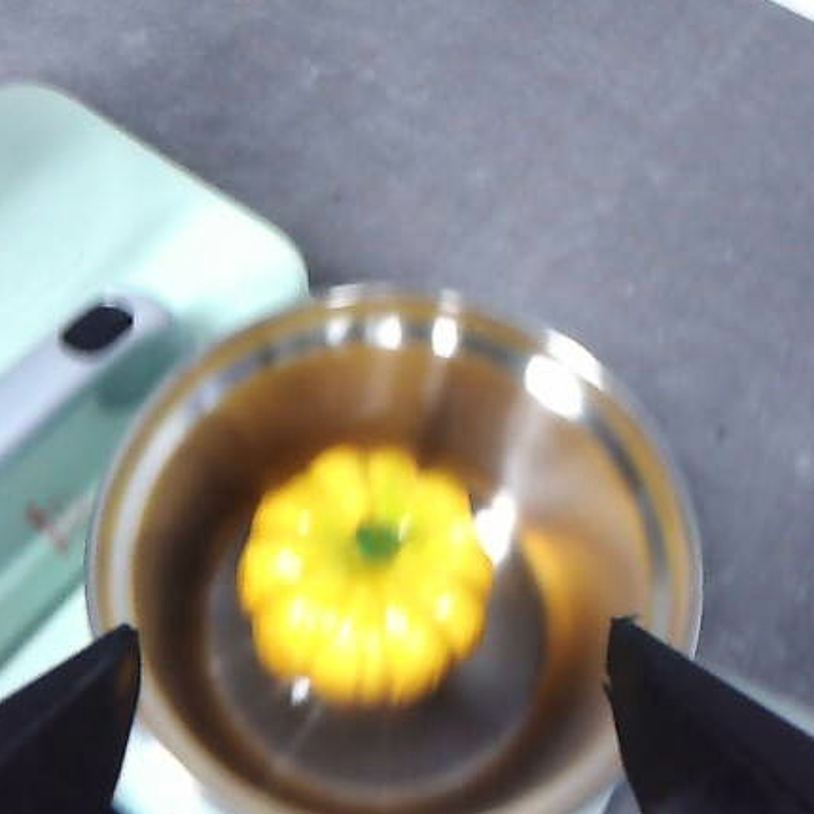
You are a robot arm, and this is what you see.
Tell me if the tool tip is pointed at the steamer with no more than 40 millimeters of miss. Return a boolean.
false

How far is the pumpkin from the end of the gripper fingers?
approximately 128 millimeters

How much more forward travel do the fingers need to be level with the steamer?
approximately 105 millimeters

